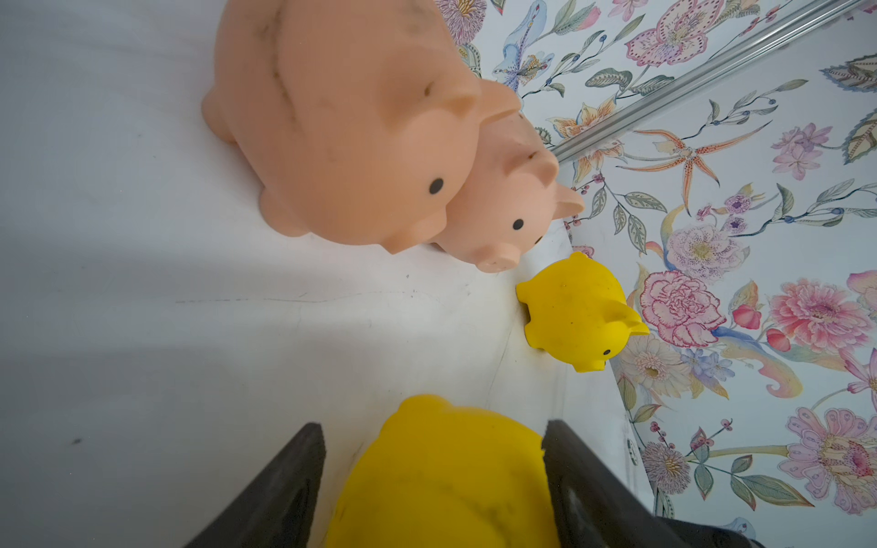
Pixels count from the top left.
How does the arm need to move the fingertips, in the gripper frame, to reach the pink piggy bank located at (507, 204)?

Getting the fingertips onto the pink piggy bank located at (507, 204) requires moving 4.5 centimeters to the right, 3.4 centimeters up and 12.4 centimeters forward.

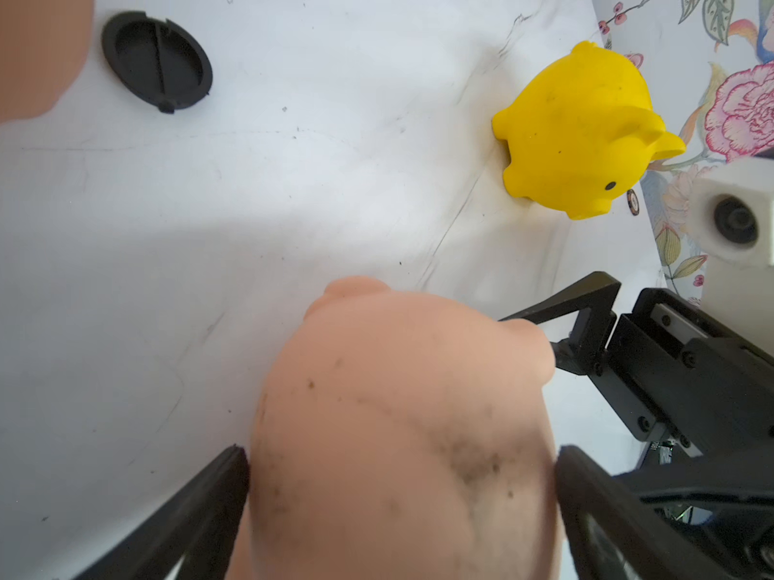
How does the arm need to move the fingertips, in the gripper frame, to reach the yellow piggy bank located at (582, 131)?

Getting the fingertips onto the yellow piggy bank located at (582, 131) requires moving 12.4 centimeters to the right, 7.4 centimeters up and 18.1 centimeters forward.

